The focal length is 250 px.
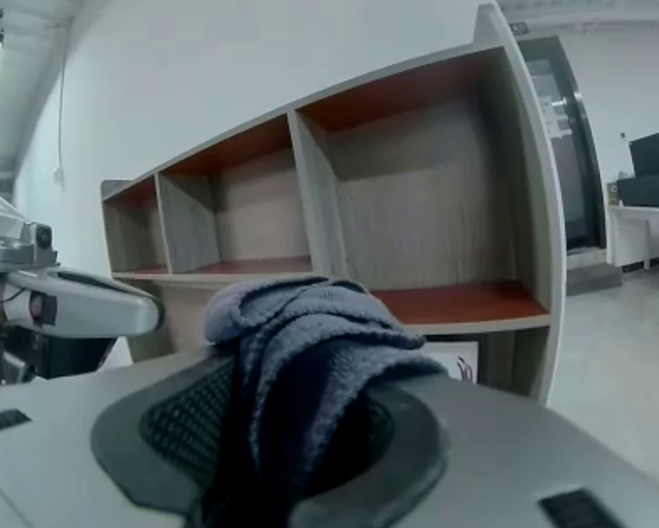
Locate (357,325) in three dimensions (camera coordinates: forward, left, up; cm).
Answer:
(9.8, -1.1, -2.3)

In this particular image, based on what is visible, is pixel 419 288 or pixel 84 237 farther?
pixel 84 237

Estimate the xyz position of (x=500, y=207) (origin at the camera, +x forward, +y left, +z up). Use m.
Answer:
(0.340, -0.249, 0.072)

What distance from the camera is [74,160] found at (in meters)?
0.820

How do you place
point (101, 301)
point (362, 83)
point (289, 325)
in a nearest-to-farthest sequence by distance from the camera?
point (289, 325), point (101, 301), point (362, 83)

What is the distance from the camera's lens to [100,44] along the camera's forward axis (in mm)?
609

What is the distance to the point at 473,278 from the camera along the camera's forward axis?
373 mm

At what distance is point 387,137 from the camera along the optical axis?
14.57 inches

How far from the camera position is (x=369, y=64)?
1.147ft

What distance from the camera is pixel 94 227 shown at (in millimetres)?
804

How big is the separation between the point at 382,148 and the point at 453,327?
0.895 feet

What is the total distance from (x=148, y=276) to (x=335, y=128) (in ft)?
1.578

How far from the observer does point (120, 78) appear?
0.579 m

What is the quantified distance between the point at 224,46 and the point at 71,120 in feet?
4.068

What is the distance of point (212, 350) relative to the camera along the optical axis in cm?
9.6

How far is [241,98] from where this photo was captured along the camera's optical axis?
17.45 inches

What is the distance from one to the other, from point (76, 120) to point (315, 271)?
1518 millimetres

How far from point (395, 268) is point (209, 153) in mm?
363

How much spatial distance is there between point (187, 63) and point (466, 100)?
65.9 centimetres

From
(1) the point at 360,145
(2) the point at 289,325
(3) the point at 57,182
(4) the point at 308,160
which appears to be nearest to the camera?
(2) the point at 289,325

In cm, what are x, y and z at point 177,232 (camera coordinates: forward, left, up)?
(44.0, 29.7, 5.5)

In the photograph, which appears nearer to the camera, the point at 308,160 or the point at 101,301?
the point at 101,301

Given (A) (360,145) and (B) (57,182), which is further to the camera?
(B) (57,182)
